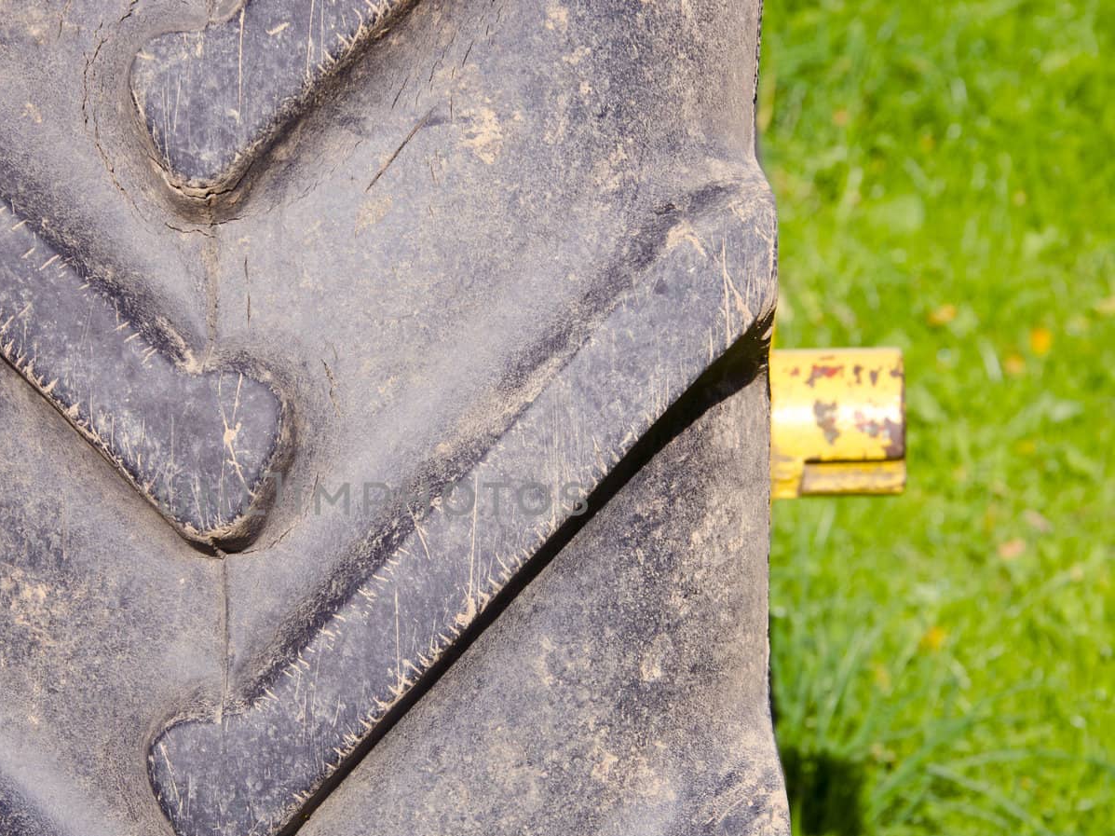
100 millimeters of clearance, enough for the rusty yellow metal part? Answer: Yes.
What's the z-distance of the rusty yellow metal part from the camera? Answer in mm. Answer: 1061 millimeters.
